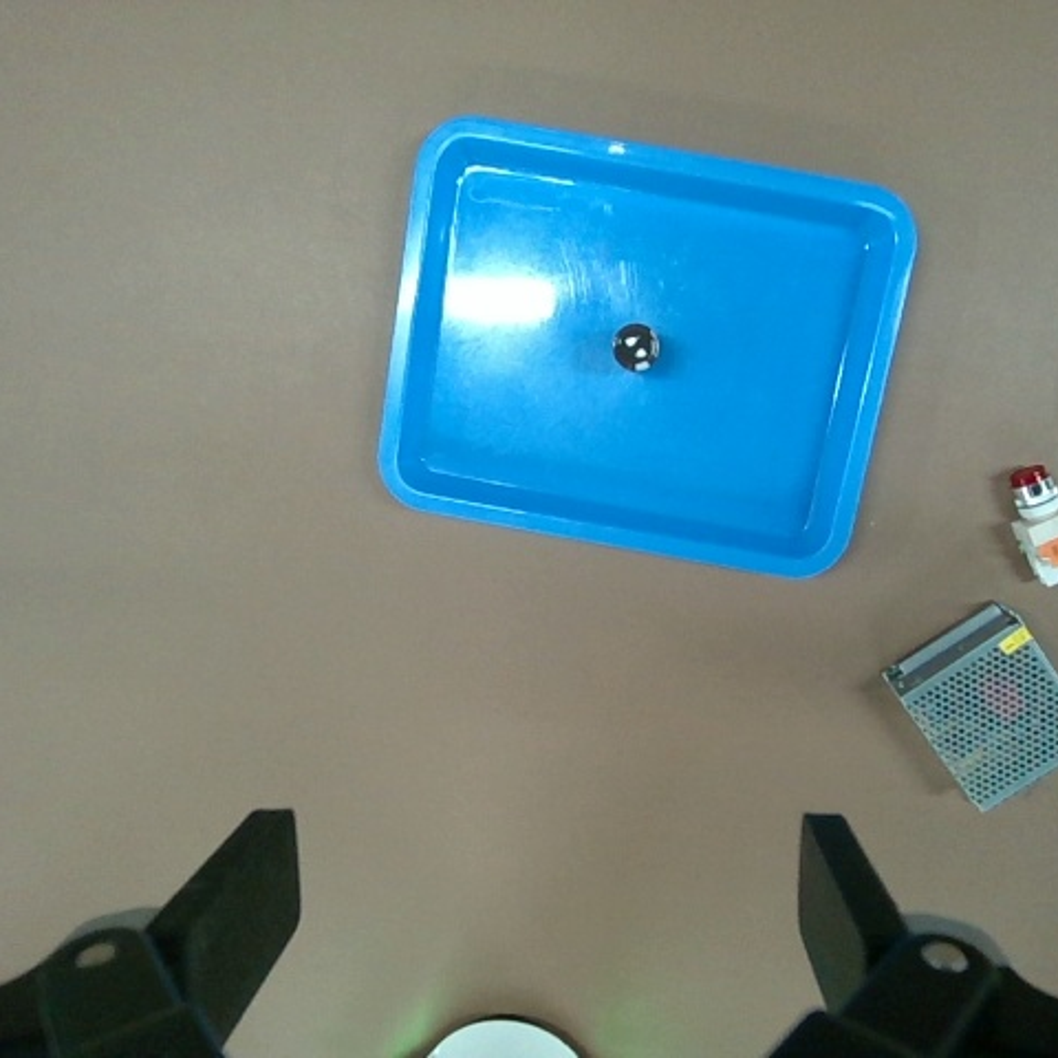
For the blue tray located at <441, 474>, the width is thirty-four centimetres.
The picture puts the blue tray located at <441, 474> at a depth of sixty-two centimetres.
